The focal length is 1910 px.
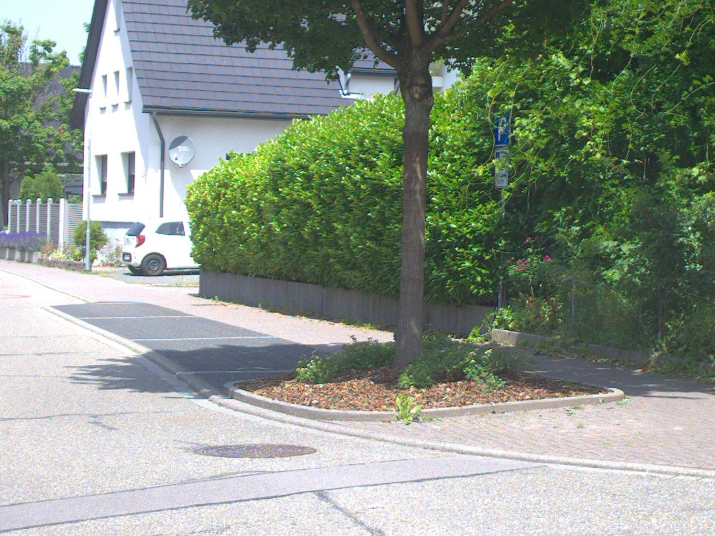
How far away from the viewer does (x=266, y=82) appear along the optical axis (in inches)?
2085

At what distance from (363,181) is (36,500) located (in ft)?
53.4

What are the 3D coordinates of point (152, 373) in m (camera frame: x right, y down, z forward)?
(-1.97, 1.01, 18.45)

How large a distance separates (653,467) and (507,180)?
11958 millimetres

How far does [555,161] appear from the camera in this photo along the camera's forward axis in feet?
72.5

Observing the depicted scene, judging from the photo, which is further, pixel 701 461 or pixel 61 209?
pixel 61 209

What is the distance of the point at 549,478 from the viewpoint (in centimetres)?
1133

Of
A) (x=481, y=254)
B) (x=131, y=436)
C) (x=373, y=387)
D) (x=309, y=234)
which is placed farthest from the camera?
(x=309, y=234)

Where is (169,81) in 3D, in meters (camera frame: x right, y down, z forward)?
(-5.10, -5.04, 51.99)

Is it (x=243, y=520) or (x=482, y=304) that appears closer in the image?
(x=243, y=520)

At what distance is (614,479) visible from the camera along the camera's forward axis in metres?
11.4

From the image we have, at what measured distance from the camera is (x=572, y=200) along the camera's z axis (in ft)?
73.2

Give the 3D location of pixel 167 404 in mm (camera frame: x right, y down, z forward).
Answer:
(-1527, 1092, 15417)

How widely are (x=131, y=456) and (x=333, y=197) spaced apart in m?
16.0

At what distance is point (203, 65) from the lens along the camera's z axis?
52815 millimetres

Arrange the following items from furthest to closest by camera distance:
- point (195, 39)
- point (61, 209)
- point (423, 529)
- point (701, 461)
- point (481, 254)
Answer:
point (61, 209)
point (195, 39)
point (481, 254)
point (701, 461)
point (423, 529)

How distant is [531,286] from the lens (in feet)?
75.7

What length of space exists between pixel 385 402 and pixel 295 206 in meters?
15.8

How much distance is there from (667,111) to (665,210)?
8.49 feet

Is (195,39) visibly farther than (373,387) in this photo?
Yes

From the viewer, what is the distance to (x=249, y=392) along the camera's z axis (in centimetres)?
1577

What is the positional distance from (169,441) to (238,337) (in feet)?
34.9

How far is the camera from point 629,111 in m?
21.5
